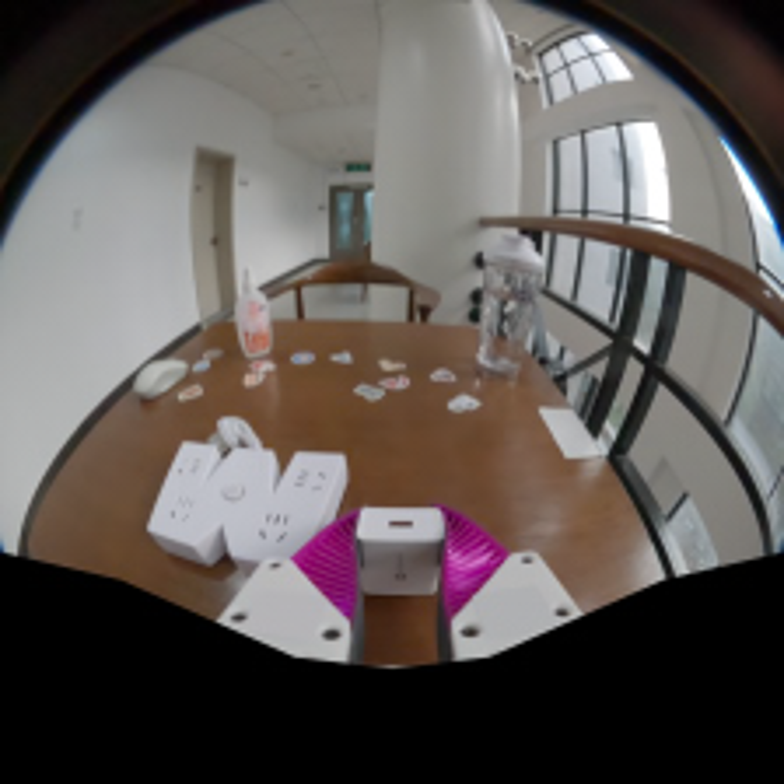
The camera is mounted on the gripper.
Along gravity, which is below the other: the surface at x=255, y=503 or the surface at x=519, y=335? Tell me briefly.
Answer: The surface at x=255, y=503 is lower.
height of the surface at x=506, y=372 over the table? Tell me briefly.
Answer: It's 0.6 inches up.
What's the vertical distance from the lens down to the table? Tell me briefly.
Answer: The camera is at 8.0 inches.
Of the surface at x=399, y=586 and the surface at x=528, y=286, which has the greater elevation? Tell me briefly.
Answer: The surface at x=528, y=286 is higher.
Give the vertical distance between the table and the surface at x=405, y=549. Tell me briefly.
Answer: It's 2.9 inches up.
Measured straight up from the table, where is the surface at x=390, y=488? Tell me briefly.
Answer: It's 0.0 inches up.
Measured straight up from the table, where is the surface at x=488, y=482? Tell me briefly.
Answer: Its height is 0.0 inches.
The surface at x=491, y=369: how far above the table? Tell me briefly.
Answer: Its height is 0.6 inches.
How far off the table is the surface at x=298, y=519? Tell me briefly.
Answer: Its height is 1.3 inches.
